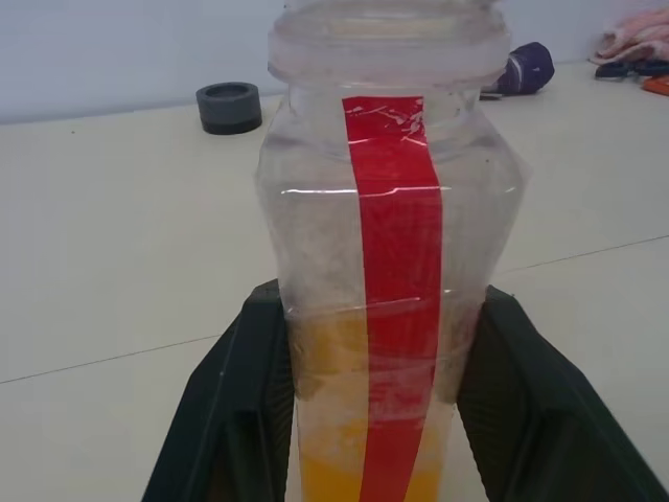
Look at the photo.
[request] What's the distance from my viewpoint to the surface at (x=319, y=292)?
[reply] Around 2.6 inches.
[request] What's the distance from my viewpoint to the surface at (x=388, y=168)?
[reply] Around 2.4 inches.
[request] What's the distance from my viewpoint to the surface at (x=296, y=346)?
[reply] Around 2.8 inches.
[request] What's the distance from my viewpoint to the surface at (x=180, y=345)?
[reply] Around 8.0 inches.
